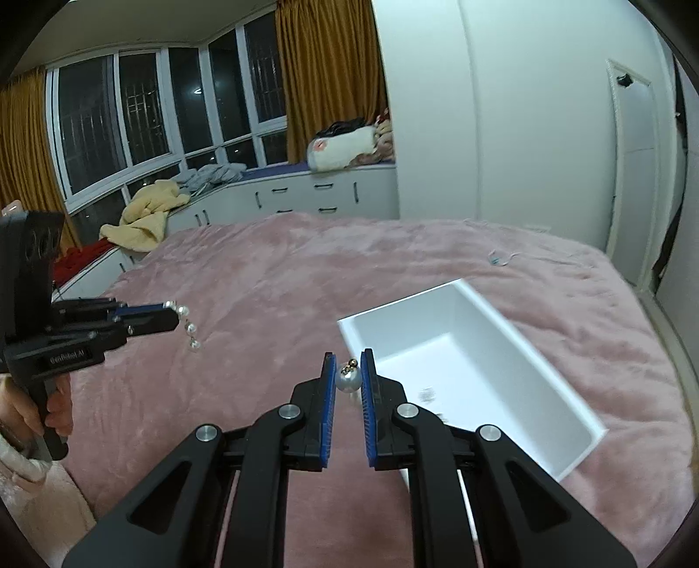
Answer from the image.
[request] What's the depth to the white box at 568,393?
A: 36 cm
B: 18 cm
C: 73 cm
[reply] B
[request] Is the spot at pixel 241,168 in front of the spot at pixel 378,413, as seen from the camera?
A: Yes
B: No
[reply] B
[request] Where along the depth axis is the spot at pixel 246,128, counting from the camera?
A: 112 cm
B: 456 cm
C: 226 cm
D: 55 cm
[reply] C
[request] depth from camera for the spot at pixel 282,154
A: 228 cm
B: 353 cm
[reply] A
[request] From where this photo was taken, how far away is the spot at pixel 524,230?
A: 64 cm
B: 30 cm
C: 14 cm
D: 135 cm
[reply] A
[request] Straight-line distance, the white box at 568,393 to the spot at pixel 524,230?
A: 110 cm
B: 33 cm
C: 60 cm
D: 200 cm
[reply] C
